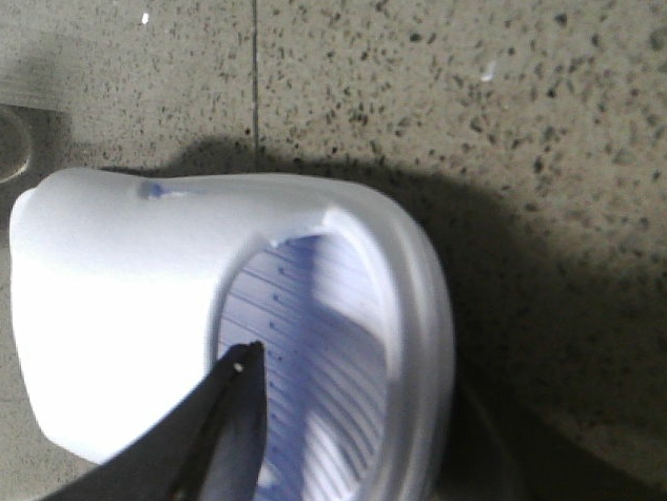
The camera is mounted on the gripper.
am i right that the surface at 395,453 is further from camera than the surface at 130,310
no
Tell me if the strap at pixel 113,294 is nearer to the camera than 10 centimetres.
no
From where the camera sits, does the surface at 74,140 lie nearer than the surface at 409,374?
no
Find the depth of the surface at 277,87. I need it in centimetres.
16.2
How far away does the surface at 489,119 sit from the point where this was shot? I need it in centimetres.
11.6
